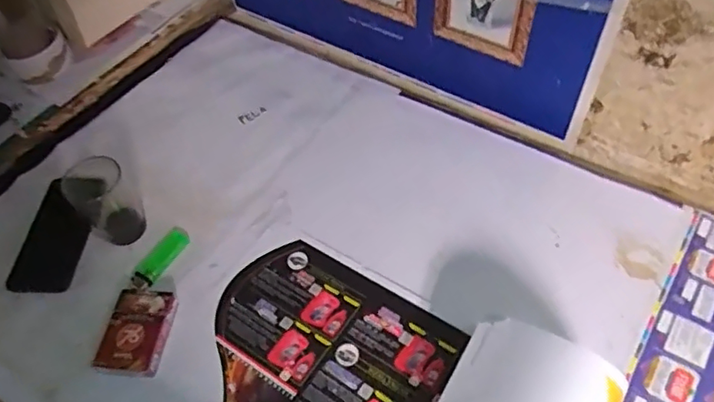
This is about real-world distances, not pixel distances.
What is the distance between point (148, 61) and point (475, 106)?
492 mm

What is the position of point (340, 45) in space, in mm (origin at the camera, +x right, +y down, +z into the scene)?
(-25, -235, 856)

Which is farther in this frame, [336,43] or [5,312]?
[336,43]

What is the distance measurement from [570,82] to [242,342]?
47.0 cm

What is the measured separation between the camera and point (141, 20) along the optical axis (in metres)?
0.883

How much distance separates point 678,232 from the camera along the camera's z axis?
24.34 inches

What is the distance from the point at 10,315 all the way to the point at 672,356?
69.8cm

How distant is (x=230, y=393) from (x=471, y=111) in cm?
48.0

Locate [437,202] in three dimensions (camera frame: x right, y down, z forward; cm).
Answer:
(9.8, 0.2, 68.1)

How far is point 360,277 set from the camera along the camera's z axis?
0.629m

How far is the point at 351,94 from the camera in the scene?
30.80 inches

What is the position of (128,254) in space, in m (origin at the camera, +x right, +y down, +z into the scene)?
(-0.273, 0.064, 0.665)

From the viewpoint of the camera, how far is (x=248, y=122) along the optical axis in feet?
2.571

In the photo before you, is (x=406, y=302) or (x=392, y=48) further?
(x=392, y=48)

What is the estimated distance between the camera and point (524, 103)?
0.727 meters

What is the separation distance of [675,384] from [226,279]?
47.1cm

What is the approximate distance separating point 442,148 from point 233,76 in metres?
0.330

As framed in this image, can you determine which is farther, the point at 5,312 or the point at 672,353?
the point at 5,312

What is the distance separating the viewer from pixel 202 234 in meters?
0.670

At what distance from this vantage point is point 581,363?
456mm

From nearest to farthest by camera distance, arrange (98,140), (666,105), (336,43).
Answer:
(666,105) → (98,140) → (336,43)

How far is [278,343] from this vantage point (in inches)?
22.93

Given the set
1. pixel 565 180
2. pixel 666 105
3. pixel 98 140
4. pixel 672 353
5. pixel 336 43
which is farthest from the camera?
pixel 336 43
